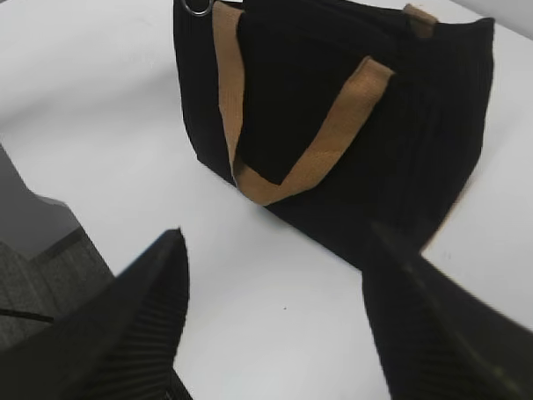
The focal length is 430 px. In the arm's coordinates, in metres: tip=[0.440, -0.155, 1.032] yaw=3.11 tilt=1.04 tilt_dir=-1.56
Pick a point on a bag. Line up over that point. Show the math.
Bag: at (296, 83)
Going straight down, the gripper lands at: (300, 399)
Gap right in the picture ≈ 0.011 m
Gap up in the picture ≈ 0.195 m
Picture right, in the arm's axes = (cos(yaw), sin(yaw)) = (cos(3.11), sin(3.11)) = (-1.000, 0.032)
Picture up, in the arm's axes = (-sin(yaw), cos(yaw)) = (-0.032, -1.000)
Move = gap right × picture right + gap up × picture up = 0.011 × (-1.000, 0.032) + 0.195 × (-0.032, -1.000) = (-0.017, -0.195) m
Goal = tip + move = (0.440, -0.155) + (-0.017, -0.195) = (0.423, -0.350) m
Distance to move = √((-0.017)² + (-0.195)²) = 0.196 m
Lined up already (within 0.02 m)? 0.196 ≥ 0.02, so no
